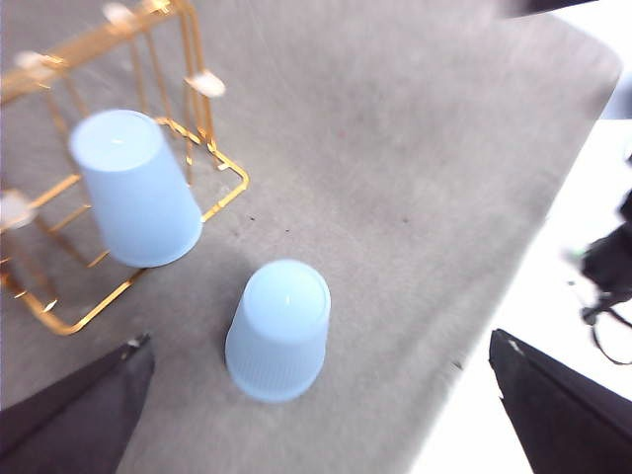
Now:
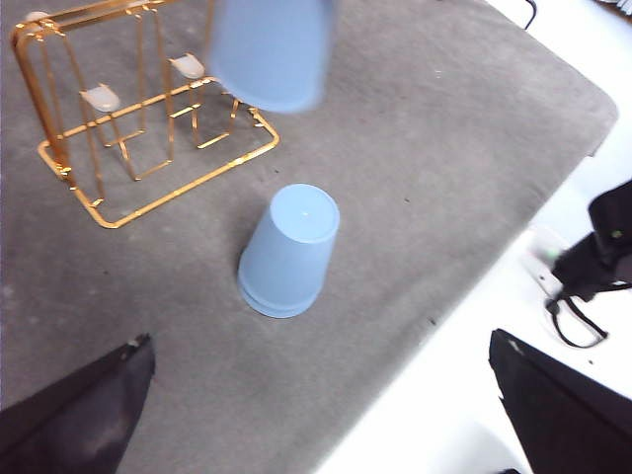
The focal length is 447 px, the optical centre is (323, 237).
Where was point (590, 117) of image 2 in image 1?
[592, 73]
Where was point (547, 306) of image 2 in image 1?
[584, 317]
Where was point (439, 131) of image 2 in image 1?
[428, 128]
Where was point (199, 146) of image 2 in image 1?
hidden
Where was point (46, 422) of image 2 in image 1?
on the gripper
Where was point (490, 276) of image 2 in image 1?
[513, 293]
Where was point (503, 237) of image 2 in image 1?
[520, 242]
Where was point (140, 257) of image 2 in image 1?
hidden
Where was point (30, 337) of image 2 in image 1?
out of view
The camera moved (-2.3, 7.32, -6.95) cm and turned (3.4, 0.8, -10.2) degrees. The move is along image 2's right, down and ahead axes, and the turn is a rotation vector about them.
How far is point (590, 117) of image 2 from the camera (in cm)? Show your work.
Same point in image 1: (592, 73)
Lens distortion: small
Without the rotation = (592, 73) rotated by (-3.4, -0.8, 10.2) degrees = (601, 152)
Disparity in y = 152 − 117 = 35 px
Pixels from centre = 152 − 237 = -85 px
Depth = (focal length × move down − pixels from centre × move ahead) / disparity = (447 × 7.32 − (-85) × (-6.95)) / 35 = (3272.04 − 590.75) / 35 = 2681.29 / 35 = 76.6 cm
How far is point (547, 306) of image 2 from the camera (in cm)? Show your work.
Same point in image 1: (584, 317)
Lens distortion: small
Without the rotation = (584, 317) rotated by (-3.4, -0.8, 10.2) degrees = (559, 389)
Disparity in y = 389 − 306 = 83 px
Pixels from centre = 389 − 237 = 152 px
Depth = (focal length × move down − pixels from centre × move ahead) / disparity = (447 × 7.32 − 152 × (-6.95)) / 83 = (3272.04 − (-1056.4)) / 83 = 4328.44 / 83 = 52.1 cm
